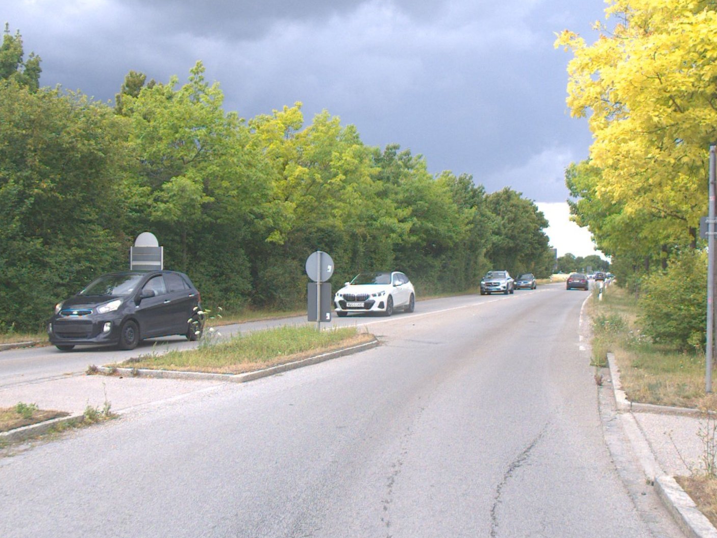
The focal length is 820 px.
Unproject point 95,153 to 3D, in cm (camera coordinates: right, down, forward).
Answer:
(-611, -256, 1893)

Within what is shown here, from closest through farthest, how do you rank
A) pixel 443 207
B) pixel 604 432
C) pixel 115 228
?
pixel 604 432
pixel 115 228
pixel 443 207

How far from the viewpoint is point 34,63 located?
23718 mm

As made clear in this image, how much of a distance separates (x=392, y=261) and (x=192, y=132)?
78.9ft

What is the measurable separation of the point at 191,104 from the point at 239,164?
2.65 metres

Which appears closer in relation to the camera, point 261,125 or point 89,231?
point 89,231

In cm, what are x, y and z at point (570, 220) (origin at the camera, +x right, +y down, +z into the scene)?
(1219, -269, 4785)

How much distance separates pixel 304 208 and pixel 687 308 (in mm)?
21451

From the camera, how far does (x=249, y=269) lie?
30318mm

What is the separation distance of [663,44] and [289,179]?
23.6 m

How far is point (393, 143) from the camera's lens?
44751 mm

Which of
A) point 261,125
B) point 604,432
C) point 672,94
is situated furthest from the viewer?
point 261,125

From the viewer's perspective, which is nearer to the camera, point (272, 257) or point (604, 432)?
point (604, 432)

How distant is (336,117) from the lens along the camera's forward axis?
111 ft

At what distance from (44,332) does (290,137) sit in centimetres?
2019

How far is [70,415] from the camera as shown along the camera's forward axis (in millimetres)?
7446

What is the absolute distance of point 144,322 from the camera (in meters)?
15.6

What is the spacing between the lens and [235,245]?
33.7 metres

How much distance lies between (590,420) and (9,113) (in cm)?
1555

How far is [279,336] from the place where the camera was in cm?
1421

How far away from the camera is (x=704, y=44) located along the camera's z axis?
987 centimetres

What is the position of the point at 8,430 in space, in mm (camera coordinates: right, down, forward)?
(-2892, 1270, 6723)

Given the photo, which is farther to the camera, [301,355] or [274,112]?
[274,112]
